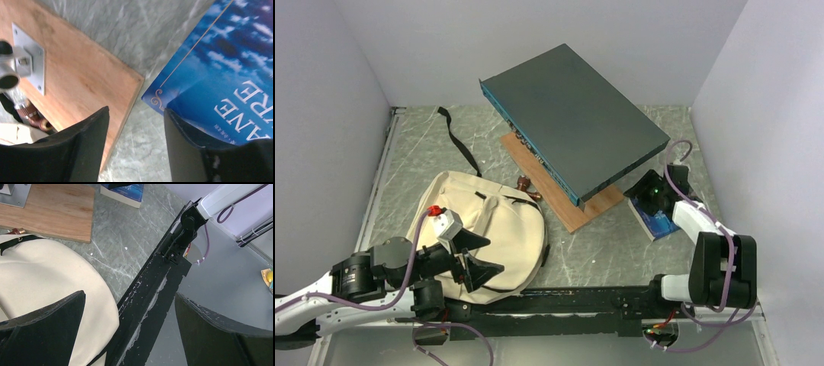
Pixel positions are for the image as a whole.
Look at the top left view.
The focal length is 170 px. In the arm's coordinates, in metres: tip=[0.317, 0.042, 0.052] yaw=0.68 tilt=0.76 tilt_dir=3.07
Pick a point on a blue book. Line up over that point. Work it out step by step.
Blue book: pixel (236, 68)
Where the gripper would land: (145, 104)
Gap right in the image ≈ 0.071 m
Gap up in the image ≈ 0.047 m
Image right, in the arm's axes = (cos(yaw), sin(yaw)) = (cos(0.68), sin(0.68)) = (0.778, 0.629)
Image up, in the arm's axes = (-sin(yaw), cos(yaw)) = (-0.629, 0.778)
Move = gap right × image right + gap up × image up = 0.071 × (0.778, 0.629) + 0.047 × (-0.629, 0.778) = (0.026, 0.081) m
New position = tip + move = (0.317, 0.042) + (0.026, 0.081) = (0.343, 0.123) m
Distance to move = √(0.026² + 0.081²) = 0.085 m
Lined up before moving (within 0.02 m)? 0.085 ≥ 0.02, so no
